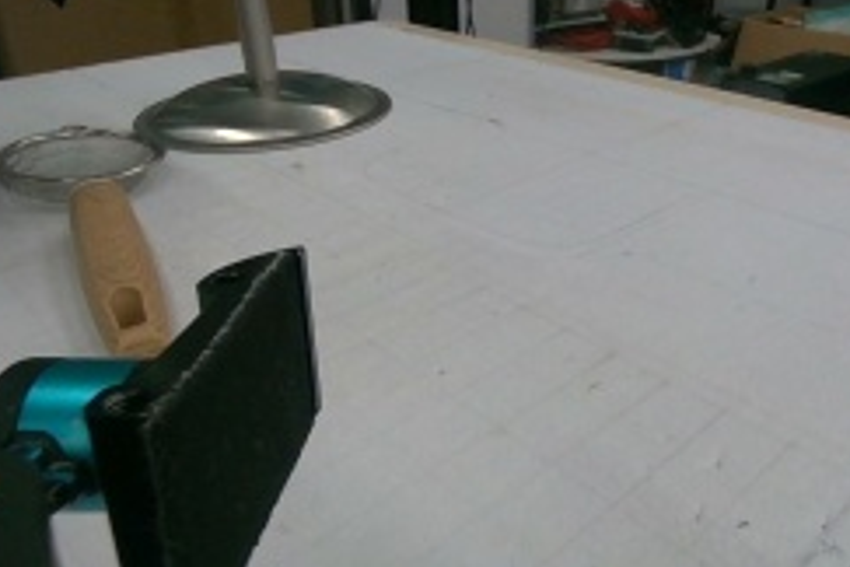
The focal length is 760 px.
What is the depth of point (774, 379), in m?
0.217
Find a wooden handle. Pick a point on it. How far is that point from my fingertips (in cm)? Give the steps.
Where the fingertips would meet: pixel (579, 320), depth: about 11.2 cm
Wooden handle: pixel (117, 260), depth: about 25.1 cm
Ahead = object depth - fingertip depth = 25.1 - 11.2 = 13.9 cm
Right of the fingertips: about -14.2 cm
Down from the fingertips: about -1.0 cm
Straight-line distance = sqrt(ahead^2 + right^2 + down^2) = sqrt(13.9^2 + (-14.2)^2 + (-1.0)^2) = 19.9 cm
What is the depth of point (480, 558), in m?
0.162
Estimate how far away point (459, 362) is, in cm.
22.7
